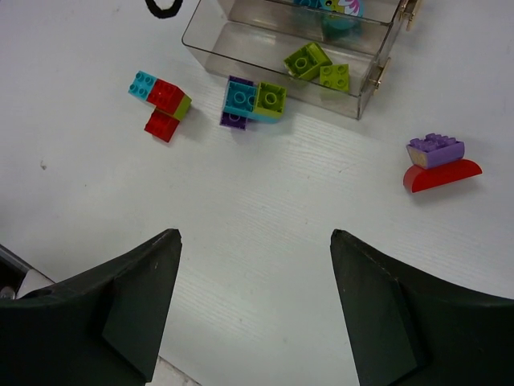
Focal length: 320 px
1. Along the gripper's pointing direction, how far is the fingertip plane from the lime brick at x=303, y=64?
28.2 cm
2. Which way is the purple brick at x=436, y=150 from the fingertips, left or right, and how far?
right 16.2 cm
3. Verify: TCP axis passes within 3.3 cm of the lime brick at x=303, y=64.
no
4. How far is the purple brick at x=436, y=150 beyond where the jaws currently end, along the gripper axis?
13.1 cm
